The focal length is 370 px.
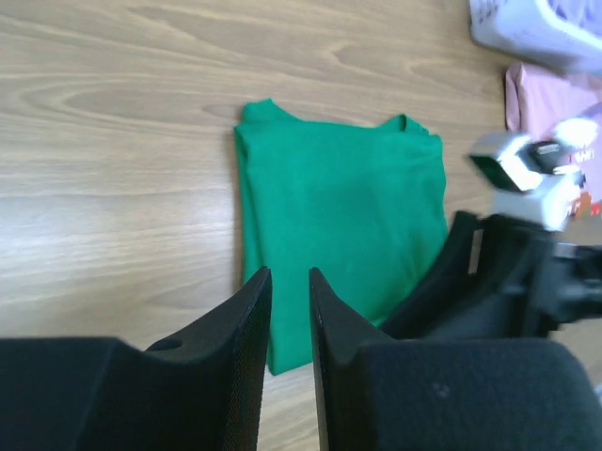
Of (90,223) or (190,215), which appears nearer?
(90,223)

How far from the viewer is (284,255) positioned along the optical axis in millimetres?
306

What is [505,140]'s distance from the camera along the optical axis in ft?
0.809

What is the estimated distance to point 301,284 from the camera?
31.4cm

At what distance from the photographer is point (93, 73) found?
0.858ft

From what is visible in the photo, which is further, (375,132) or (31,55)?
(375,132)

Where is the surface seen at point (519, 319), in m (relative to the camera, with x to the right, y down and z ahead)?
(0.139, 0.057, 0.234)

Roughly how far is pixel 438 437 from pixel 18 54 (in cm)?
31.9

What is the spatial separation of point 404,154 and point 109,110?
269 mm

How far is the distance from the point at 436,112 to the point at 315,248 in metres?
0.257

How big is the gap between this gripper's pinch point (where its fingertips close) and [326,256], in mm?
177

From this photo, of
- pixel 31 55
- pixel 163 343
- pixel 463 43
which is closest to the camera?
pixel 163 343

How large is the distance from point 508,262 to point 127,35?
0.315m

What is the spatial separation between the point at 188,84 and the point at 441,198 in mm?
283

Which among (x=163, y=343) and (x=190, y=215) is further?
(x=190, y=215)

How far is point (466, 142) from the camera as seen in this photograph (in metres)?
0.472

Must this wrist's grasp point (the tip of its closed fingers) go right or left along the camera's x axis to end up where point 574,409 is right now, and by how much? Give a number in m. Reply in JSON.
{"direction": "right", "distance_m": 0.028}

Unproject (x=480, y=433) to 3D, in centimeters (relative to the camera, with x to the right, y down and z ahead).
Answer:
(1.4, 1.6, 2.9)

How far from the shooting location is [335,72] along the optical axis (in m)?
0.373

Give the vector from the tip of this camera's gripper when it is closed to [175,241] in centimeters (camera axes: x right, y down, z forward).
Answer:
(-9.2, -0.8, 13.1)

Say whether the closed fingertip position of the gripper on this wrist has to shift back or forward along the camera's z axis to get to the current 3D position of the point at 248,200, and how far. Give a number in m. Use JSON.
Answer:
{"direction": "forward", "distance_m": 0.152}

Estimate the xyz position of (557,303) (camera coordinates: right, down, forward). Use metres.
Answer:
(0.173, 0.049, 0.248)

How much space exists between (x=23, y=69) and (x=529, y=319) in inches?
14.46

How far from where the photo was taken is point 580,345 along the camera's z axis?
0.567m

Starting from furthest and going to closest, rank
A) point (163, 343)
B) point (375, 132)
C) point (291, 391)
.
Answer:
point (375, 132) → point (291, 391) → point (163, 343)

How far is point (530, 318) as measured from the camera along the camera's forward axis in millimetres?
231

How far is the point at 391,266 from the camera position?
36.4cm
